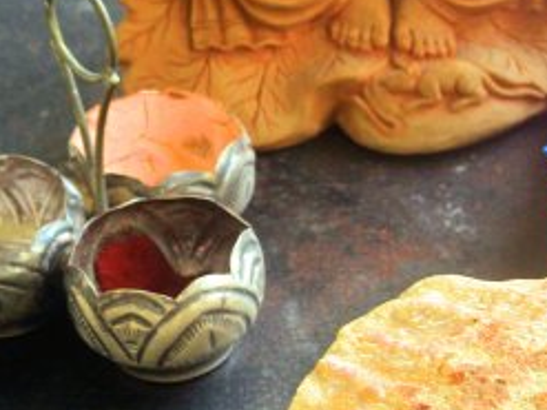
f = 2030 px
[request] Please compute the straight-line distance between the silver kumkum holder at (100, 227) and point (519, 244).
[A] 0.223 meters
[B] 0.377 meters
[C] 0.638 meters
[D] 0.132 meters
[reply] [D]
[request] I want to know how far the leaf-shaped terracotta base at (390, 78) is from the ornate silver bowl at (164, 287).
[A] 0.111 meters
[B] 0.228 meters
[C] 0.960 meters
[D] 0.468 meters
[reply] [A]
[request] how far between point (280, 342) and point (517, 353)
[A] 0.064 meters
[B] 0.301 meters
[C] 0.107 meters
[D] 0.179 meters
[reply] [C]
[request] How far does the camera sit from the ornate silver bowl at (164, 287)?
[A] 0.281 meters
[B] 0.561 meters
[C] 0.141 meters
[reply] [B]
